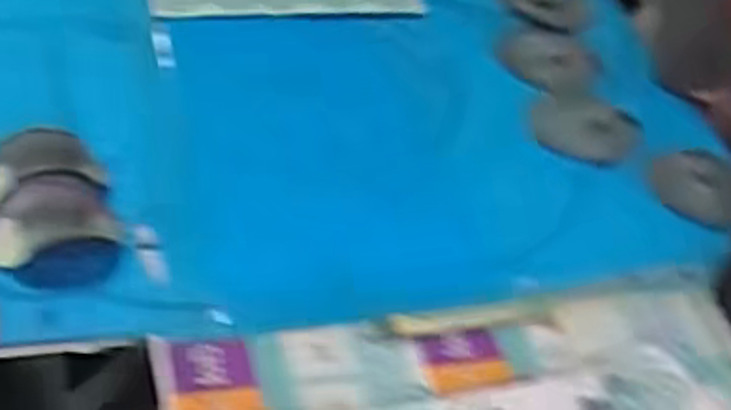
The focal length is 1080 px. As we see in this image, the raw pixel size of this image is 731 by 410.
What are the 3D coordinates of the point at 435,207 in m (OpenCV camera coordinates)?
(0.085, 0.004, 1.351)

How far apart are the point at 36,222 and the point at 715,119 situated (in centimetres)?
103.3

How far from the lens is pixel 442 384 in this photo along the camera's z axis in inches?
42.76

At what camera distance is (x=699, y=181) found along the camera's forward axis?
138.8 cm

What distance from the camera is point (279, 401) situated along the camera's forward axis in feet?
3.477

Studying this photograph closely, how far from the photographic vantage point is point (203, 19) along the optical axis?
5.139 ft

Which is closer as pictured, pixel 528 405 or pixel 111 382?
pixel 528 405

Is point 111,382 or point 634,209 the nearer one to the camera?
point 634,209

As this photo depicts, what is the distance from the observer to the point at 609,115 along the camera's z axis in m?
1.463

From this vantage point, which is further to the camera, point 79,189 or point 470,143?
point 470,143

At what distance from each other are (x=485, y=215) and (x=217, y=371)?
42.3cm

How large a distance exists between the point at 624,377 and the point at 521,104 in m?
0.512

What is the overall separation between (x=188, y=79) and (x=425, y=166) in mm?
357

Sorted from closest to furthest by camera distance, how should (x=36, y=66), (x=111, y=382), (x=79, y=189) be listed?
1. (x=79, y=189)
2. (x=36, y=66)
3. (x=111, y=382)

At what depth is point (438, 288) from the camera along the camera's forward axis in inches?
51.81

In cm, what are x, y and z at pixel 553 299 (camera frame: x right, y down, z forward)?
(20.8, 10.6, 121.8)

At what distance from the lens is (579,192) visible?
1322 mm

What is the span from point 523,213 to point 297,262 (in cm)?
28.2

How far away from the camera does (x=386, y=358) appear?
108.9 cm

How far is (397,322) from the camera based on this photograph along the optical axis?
1151mm

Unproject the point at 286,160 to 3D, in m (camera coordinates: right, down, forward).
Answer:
(-0.101, -0.056, 1.386)

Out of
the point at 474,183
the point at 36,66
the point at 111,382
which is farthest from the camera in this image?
the point at 111,382

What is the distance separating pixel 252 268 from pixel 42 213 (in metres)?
0.283
